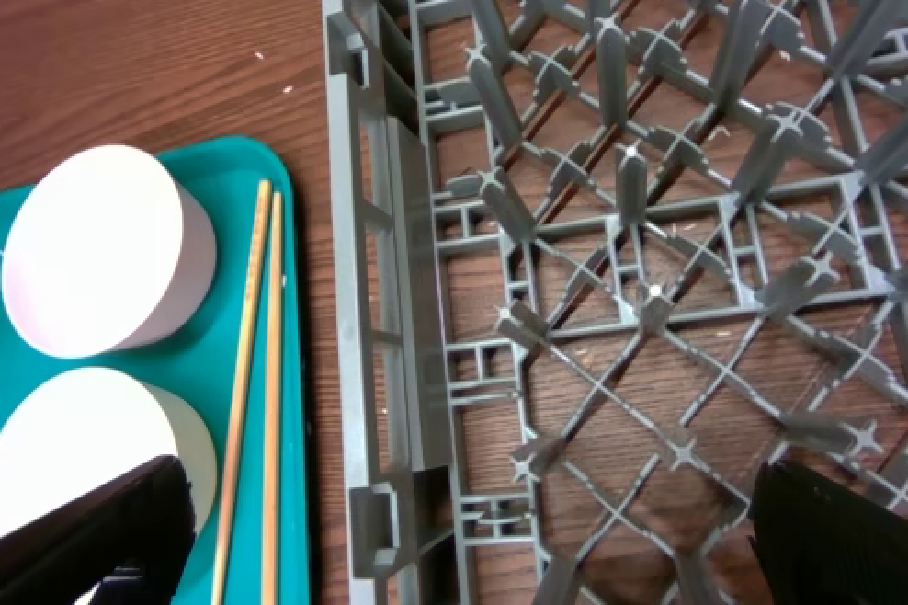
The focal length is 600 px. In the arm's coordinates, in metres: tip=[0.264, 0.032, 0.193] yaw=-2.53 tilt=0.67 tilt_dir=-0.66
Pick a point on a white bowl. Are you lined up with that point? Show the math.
White bowl: at (107, 265)
Spot straight below the gripper: (570, 429)
Offset right in the picture ~ -0.268 m
Offset up in the picture ~ 0.089 m
Picture right, in the arm's axes = (cos(yaw), sin(yaw)) = (cos(-2.53), sin(-2.53)) = (-0.819, -0.574)
Picture up, in the arm's axes = (-sin(yaw), cos(yaw)) = (0.574, -0.819)
Move = offset right * picture right + offset up * picture up = -0.268 * (-0.819, -0.574) + 0.089 * (0.574, -0.819) = (0.271, 0.081) m
Goal = tip + move = (0.264, 0.032) + (0.271, 0.081) = (0.535, 0.113) m
Distance to move = sqrt(0.271**2 + 0.081**2) = 0.283 m
Lined up (within 0.02 m)? 0.283 >= 0.02, so no
